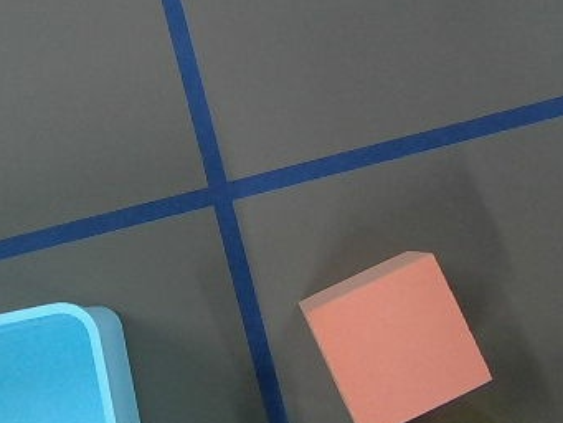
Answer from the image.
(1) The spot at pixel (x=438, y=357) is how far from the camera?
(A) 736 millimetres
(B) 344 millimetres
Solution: B
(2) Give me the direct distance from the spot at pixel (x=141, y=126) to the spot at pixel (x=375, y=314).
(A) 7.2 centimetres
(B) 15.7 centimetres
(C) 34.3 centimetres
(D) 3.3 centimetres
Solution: B
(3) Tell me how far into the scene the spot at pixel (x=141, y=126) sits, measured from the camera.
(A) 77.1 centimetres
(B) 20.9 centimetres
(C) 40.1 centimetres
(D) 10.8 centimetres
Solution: C
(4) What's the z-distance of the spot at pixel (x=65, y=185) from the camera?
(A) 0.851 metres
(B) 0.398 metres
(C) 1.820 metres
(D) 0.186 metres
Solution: B
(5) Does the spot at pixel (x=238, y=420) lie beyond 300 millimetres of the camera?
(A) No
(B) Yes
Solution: B
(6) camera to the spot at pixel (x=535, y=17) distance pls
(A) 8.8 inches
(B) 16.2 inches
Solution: B
